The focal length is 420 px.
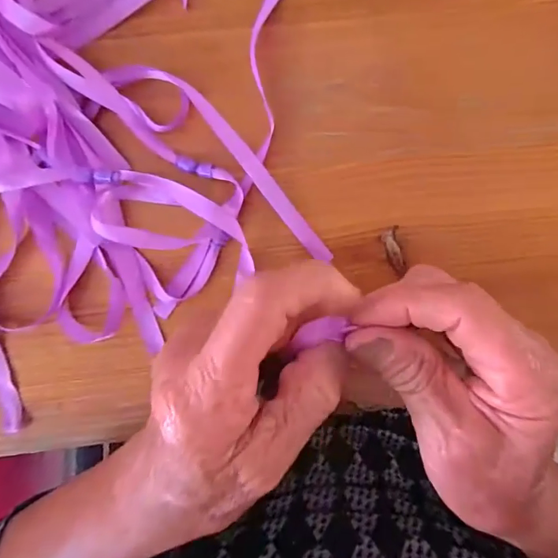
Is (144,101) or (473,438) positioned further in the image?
(144,101)

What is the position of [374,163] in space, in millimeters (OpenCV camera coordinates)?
(56, -67, 227)

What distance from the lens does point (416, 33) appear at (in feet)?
0.702

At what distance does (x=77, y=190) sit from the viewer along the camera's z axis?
0.751ft

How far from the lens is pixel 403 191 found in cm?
22.5

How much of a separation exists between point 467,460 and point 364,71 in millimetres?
197

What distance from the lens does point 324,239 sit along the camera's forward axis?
0.755 feet

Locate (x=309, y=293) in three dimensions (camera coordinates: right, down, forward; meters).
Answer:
(0.012, 0.004, 0.144)

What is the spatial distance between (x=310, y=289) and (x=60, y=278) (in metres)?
0.157

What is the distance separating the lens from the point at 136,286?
239 millimetres

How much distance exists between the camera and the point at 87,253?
236mm

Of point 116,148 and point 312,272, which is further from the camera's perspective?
point 116,148

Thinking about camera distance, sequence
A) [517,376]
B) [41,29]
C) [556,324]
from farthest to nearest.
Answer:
1. [556,324]
2. [41,29]
3. [517,376]

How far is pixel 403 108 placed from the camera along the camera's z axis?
0.220m

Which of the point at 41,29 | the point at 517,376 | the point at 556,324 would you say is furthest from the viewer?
the point at 556,324

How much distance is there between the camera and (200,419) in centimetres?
13.7

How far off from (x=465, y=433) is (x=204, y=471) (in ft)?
0.295

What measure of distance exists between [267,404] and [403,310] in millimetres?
59

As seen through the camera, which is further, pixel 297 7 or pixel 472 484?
pixel 297 7

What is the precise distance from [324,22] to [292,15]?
1.9 cm

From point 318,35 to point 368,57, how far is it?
0.031 metres

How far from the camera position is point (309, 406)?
0.508 feet

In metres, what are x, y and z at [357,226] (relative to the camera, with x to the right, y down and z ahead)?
(0.046, -0.031, 0.230)
